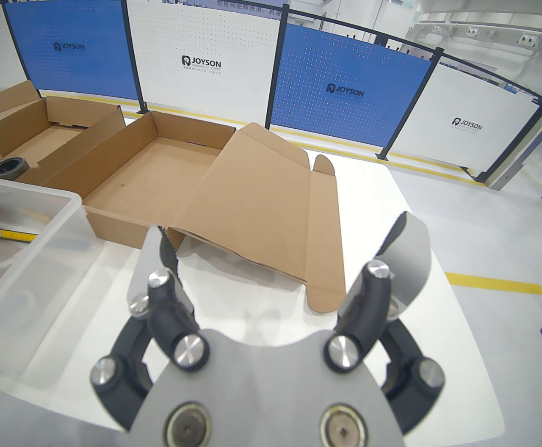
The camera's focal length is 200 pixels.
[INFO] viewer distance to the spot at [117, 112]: 0.5 metres.
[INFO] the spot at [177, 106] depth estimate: 2.4 metres.
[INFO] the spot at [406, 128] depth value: 2.2 metres.
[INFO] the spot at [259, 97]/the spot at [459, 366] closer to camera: The spot at [459, 366].
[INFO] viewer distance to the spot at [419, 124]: 2.2 metres.
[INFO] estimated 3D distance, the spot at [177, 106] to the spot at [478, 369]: 3.0 metres.
